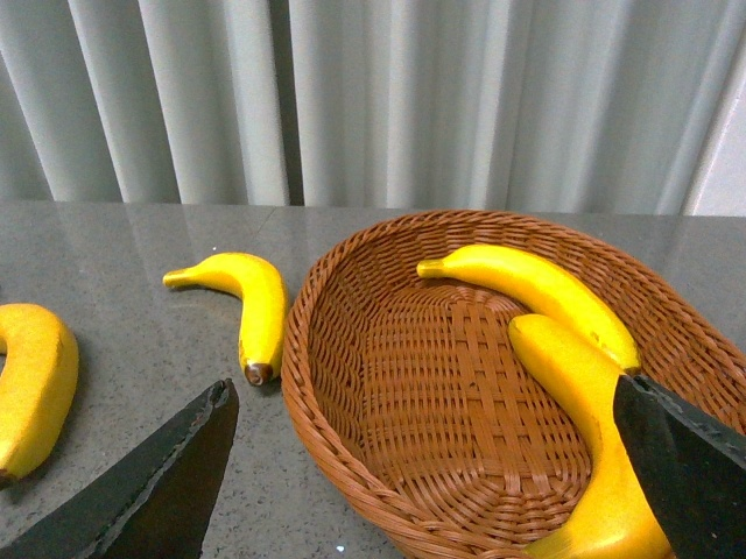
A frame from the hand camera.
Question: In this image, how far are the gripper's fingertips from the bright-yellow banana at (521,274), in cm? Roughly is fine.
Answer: About 31 cm straight-line.

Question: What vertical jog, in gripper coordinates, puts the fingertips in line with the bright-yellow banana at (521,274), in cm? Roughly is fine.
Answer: You'd move 11 cm down.

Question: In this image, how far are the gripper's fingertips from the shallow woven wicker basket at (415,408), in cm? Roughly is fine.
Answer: About 20 cm straight-line.

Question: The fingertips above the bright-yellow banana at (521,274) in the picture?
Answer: No.

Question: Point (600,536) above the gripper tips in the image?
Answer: No.

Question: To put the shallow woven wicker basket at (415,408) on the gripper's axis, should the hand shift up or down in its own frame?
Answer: You'd move down.

